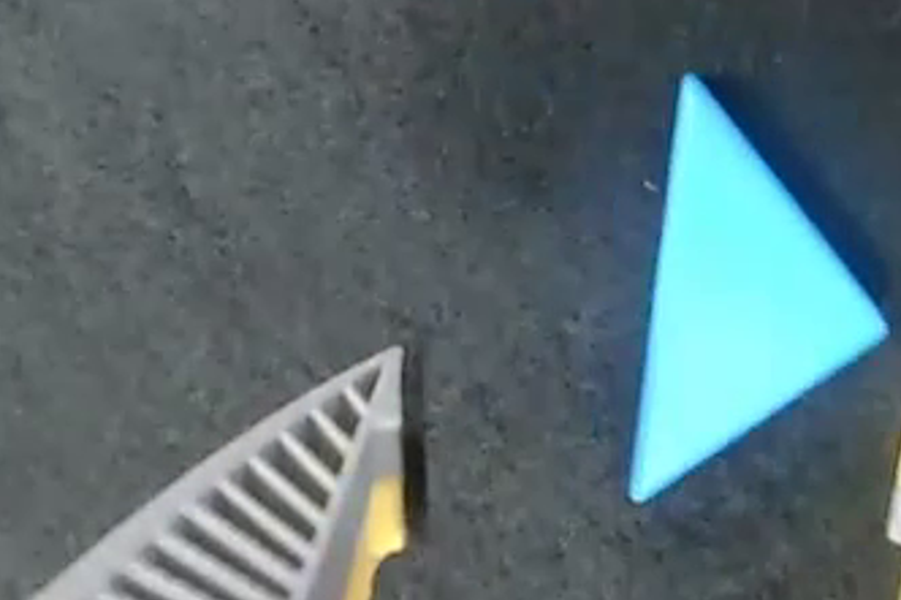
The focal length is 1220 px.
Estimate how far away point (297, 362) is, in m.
0.159
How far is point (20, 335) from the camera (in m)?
0.168
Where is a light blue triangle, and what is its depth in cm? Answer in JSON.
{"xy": [736, 291], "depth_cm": 14.2}
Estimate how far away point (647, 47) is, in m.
0.142
